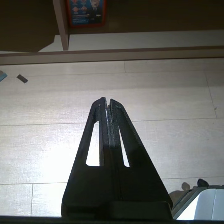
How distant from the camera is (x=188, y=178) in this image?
0.671 metres

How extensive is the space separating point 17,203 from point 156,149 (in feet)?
1.563

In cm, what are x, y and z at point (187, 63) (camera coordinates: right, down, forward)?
(29.0, -18.9, 82.9)

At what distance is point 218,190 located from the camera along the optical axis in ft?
1.384

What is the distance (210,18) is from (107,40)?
0.407 metres

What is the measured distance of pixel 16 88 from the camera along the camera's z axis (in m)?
0.726

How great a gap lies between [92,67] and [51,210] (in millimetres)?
520

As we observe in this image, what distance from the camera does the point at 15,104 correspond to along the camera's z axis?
27.68 inches

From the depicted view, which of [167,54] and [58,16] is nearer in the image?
[58,16]

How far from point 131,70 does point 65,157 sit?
16.13 inches

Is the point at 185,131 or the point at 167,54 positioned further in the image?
the point at 167,54

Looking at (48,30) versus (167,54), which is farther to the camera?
(167,54)

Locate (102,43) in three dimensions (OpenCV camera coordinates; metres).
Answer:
(-0.039, -0.250, 0.738)

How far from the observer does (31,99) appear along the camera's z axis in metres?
0.715

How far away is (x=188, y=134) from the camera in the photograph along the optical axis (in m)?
0.727

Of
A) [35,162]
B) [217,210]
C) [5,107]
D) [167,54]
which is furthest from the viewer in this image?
[167,54]

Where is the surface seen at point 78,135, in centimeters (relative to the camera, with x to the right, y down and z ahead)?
(-11.6, 7.9, 68.5)

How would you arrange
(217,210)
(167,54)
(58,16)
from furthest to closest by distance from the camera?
(167,54), (58,16), (217,210)

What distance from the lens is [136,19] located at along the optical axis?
787 mm

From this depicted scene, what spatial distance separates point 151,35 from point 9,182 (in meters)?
0.713

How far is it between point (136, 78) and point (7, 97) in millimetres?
488

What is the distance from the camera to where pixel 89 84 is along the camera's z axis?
2.488ft

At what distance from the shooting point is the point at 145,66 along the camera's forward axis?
0.808m
